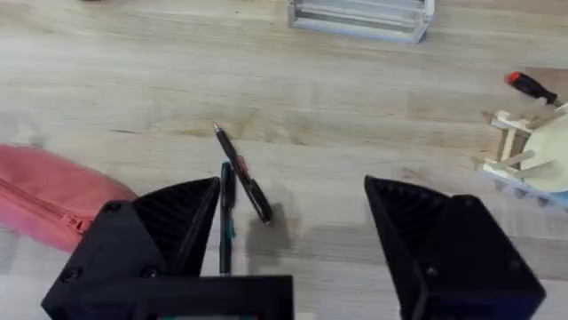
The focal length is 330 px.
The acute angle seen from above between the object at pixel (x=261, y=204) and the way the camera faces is 26 degrees.
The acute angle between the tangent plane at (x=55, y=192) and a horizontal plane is 47 degrees.
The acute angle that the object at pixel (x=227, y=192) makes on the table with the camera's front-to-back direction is 3 degrees.
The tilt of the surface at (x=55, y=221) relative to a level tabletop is 17 degrees.
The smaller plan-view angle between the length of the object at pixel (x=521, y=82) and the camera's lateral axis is 35 degrees.
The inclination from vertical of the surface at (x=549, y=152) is 6 degrees.
